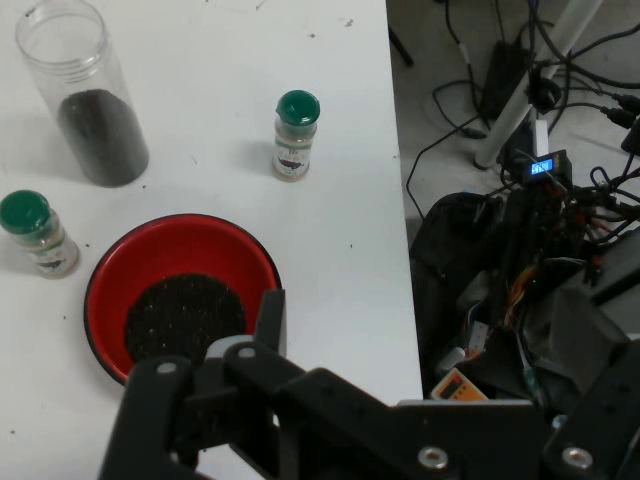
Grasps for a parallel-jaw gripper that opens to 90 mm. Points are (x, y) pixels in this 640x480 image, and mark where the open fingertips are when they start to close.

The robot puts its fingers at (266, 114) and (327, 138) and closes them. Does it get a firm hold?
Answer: Yes

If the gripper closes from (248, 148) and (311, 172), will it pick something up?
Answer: No

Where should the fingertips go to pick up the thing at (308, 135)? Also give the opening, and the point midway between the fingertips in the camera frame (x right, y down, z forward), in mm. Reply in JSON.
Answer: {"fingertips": [[264, 123], [329, 130]], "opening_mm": 59, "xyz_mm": [-21, -101, 543]}

